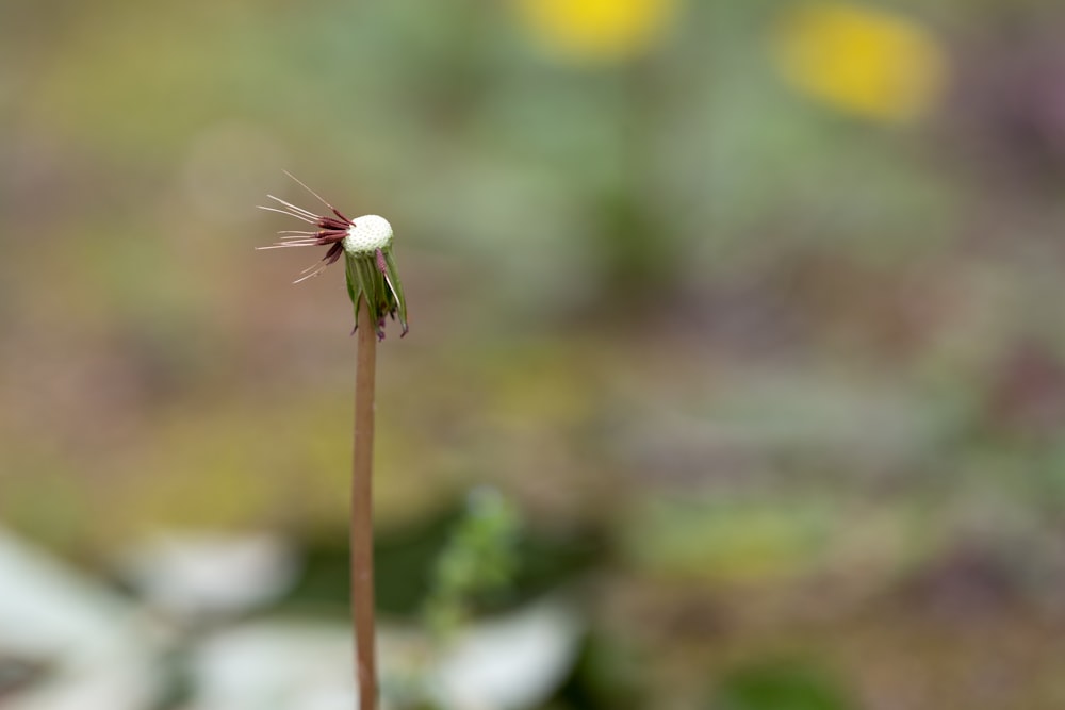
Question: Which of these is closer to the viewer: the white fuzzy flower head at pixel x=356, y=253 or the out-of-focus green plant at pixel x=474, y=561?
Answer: the white fuzzy flower head

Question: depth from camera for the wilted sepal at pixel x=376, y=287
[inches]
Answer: 13.2in

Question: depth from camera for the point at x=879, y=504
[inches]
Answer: 23.7in

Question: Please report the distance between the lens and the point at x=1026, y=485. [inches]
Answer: 23.1in

